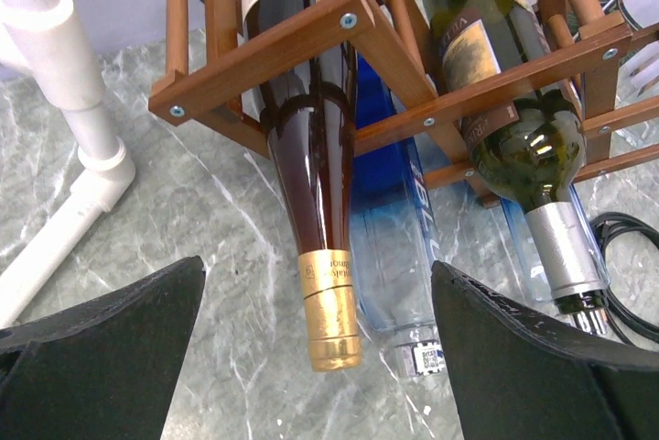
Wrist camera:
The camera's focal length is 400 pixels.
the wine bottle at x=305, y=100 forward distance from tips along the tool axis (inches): 4.8
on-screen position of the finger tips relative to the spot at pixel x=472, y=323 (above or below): above
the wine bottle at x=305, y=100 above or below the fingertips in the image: above
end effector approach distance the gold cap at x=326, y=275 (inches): 1.2
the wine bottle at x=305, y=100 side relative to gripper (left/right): left
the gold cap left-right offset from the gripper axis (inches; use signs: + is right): +0.1
